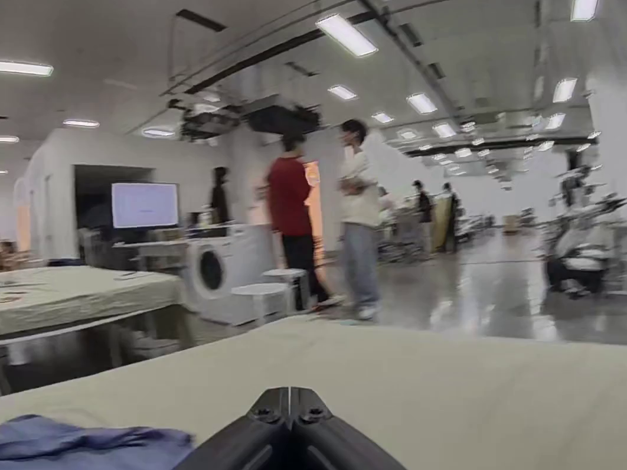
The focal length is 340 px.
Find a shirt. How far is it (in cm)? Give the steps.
Location: (290, 189)
Edges: (289, 157), (289, 236)
Apparent span = 236 - 157 = 79 px
Real span: about 70.6 cm
Distance = focal length * real span / apparent span = 340 * 70.6 / 79 = 303.8 cm
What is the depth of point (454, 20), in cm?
557.4
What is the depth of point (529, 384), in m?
0.535
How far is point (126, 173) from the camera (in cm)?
662.9
